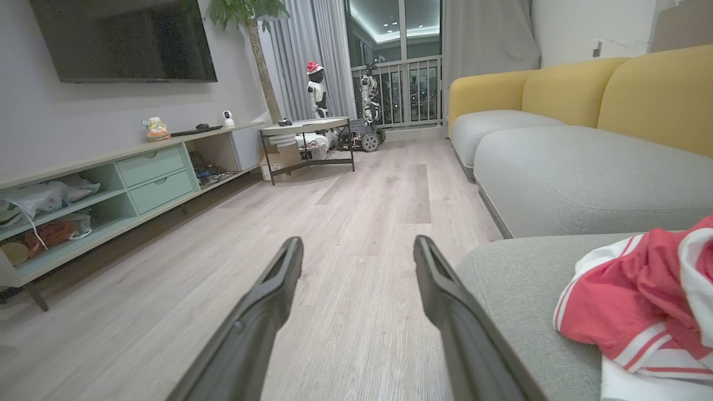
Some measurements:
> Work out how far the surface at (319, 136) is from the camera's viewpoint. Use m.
3.34
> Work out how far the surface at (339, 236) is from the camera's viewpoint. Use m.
1.36
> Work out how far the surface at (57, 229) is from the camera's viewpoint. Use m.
1.21
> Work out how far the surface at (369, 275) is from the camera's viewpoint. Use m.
1.04
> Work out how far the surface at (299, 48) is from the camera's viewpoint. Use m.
3.54
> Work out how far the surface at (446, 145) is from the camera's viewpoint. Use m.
3.05
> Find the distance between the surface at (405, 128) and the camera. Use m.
4.00
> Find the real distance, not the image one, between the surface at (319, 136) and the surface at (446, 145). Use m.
1.46
